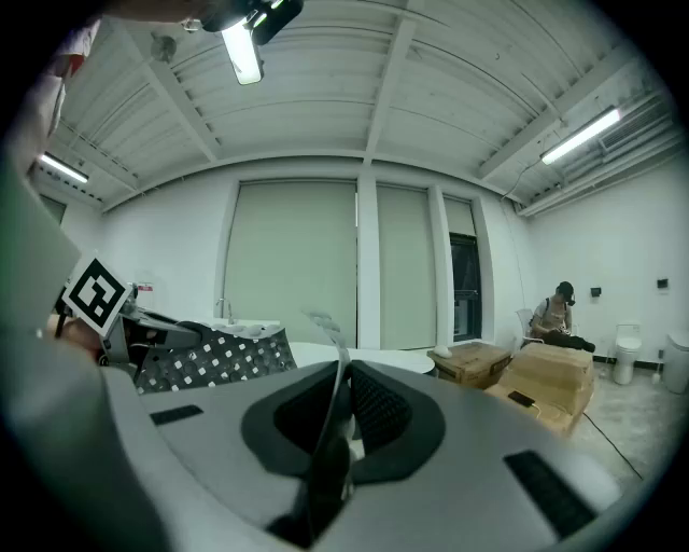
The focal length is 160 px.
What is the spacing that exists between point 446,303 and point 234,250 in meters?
2.578

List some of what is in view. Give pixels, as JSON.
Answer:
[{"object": "seated person", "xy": [559, 312]}]

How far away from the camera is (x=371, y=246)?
171.7cm

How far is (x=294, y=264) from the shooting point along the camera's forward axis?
175.6cm

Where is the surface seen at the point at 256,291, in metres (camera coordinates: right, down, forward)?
(-1.000, 0.134, 1.679)

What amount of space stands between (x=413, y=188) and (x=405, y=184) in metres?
0.137

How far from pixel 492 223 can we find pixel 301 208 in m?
2.754

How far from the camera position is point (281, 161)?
66.37 inches

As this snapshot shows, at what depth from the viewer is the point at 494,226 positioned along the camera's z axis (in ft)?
6.285

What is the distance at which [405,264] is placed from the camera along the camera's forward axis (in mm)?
1885

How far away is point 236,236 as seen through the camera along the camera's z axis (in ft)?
5.628

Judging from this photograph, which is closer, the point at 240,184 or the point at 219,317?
the point at 219,317

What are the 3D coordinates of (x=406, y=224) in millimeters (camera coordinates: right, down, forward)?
(758, -695, 1943)

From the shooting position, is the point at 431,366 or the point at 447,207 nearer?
the point at 431,366

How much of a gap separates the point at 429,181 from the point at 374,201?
897mm

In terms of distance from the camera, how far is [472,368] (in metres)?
0.952

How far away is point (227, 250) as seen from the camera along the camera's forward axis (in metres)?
1.680

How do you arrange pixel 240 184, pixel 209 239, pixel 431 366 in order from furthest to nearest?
pixel 240 184 > pixel 209 239 > pixel 431 366
